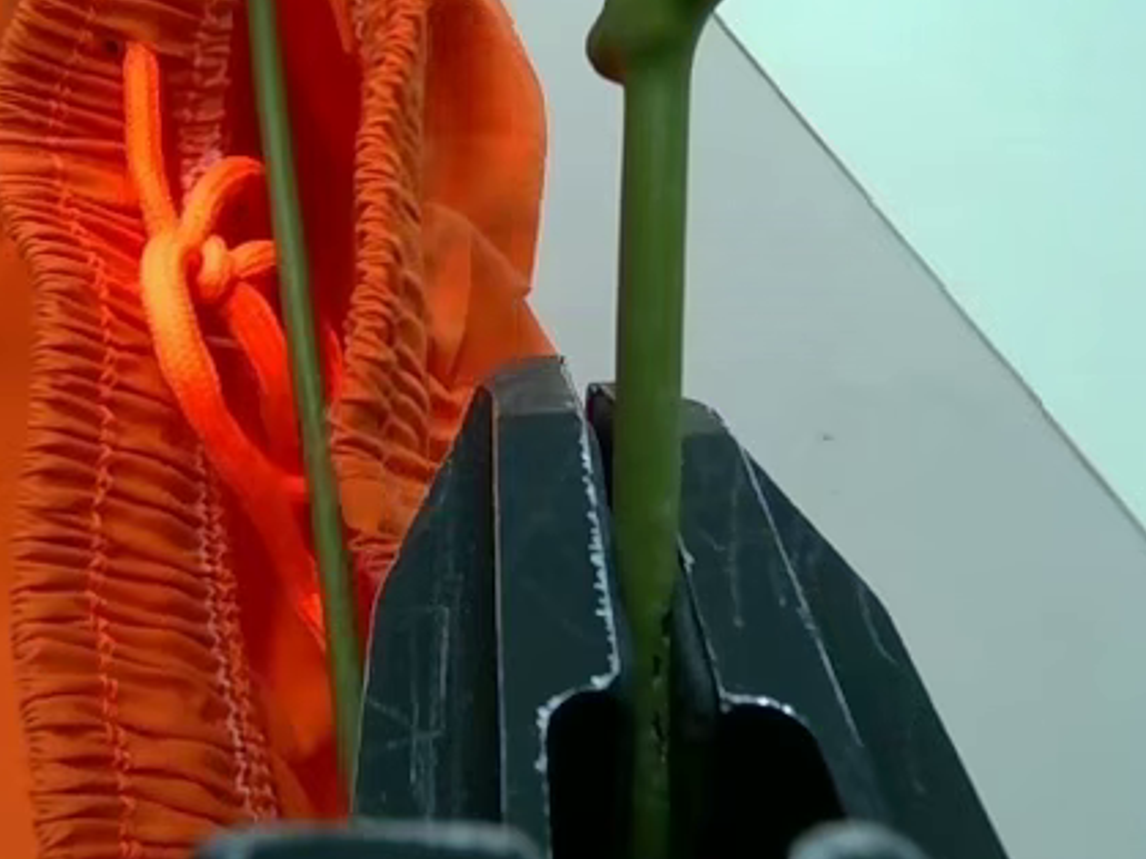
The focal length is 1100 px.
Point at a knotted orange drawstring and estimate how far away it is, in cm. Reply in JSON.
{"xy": [192, 274], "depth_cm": 12.3}
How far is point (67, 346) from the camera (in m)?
0.12
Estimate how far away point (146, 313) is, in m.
0.12
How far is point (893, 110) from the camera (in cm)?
40.2
